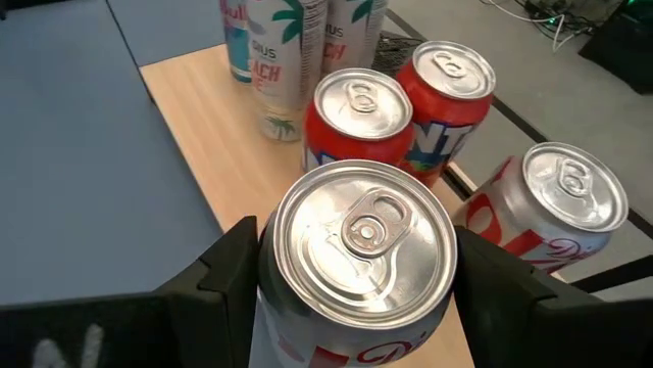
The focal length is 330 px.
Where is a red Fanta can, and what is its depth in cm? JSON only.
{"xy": [357, 127], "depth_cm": 17.5}
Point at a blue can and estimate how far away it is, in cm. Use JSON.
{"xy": [239, 31], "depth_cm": 29.6}
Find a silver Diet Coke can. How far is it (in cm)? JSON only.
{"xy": [359, 251], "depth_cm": 8.8}
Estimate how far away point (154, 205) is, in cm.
31.4
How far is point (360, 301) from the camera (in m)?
0.08
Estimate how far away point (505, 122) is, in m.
1.64
